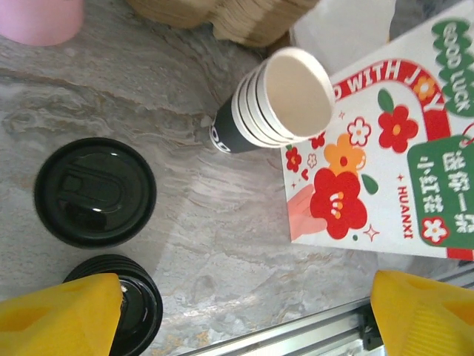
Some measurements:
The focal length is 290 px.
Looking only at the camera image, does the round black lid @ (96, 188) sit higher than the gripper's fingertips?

yes

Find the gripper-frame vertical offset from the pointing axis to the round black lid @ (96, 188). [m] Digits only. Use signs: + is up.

-0.029

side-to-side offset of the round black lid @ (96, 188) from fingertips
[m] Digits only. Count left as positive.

0.111

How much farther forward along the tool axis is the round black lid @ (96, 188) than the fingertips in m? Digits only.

0.124

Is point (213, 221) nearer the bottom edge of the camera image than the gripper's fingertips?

no

